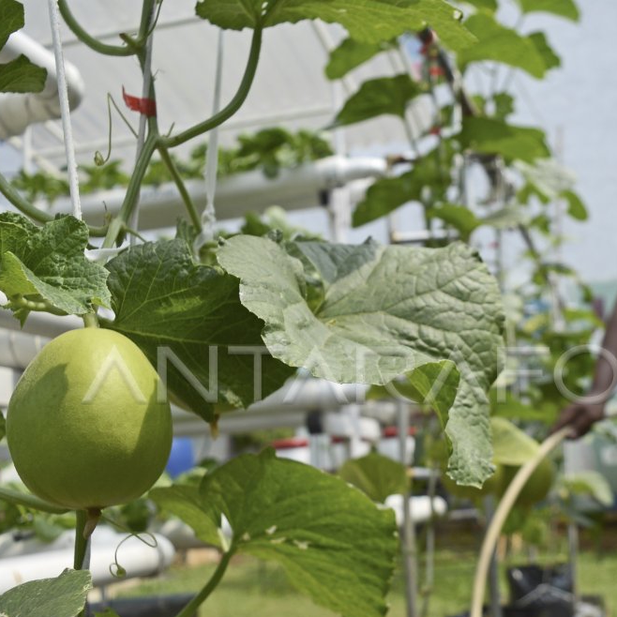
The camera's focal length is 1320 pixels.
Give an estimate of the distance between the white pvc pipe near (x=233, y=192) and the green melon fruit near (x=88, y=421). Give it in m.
1.48 metres
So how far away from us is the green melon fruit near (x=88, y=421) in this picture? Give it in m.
1.21 metres
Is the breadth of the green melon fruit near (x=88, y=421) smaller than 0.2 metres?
yes
